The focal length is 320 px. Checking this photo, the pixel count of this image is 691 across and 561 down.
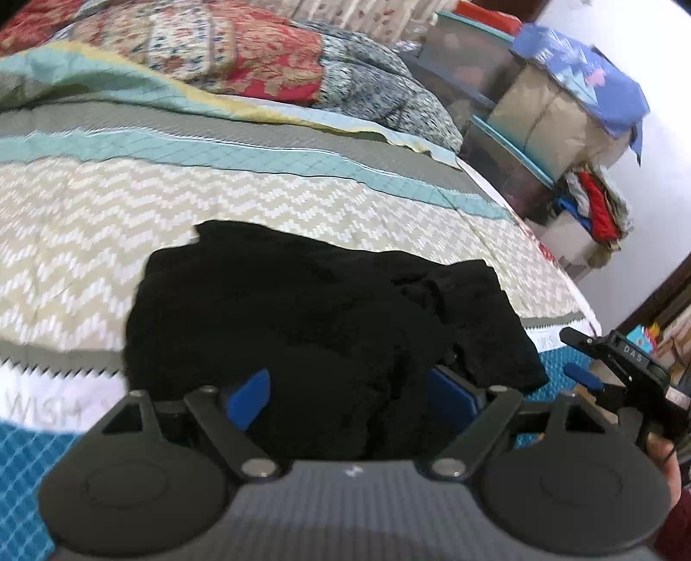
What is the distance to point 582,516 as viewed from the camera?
3.8 cm

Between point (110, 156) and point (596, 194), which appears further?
point (596, 194)

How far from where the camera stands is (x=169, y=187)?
1.031 ft

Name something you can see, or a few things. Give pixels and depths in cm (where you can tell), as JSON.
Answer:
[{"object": "black pants", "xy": [311, 311]}, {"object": "patterned bedspread", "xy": [130, 207], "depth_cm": 26.9}, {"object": "quilt", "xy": [259, 56], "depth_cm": 50.2}]

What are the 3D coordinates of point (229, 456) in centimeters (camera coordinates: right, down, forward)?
(-2.8, 3.6, 6.1)

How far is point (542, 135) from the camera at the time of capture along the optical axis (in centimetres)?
76.4

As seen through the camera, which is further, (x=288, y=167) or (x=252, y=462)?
(x=288, y=167)

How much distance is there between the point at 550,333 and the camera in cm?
45.2

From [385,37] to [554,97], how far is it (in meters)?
0.855

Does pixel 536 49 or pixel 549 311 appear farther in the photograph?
pixel 536 49

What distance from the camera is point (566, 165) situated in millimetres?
736

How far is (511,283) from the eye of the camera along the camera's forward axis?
0.493 meters

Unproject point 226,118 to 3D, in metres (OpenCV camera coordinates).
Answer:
(-0.227, -0.317, 0.476)

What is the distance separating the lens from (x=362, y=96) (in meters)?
0.708

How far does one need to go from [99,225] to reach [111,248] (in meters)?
0.040

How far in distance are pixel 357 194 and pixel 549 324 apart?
378 mm

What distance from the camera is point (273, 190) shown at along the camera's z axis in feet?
1.280

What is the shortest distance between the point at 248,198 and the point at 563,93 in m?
0.948
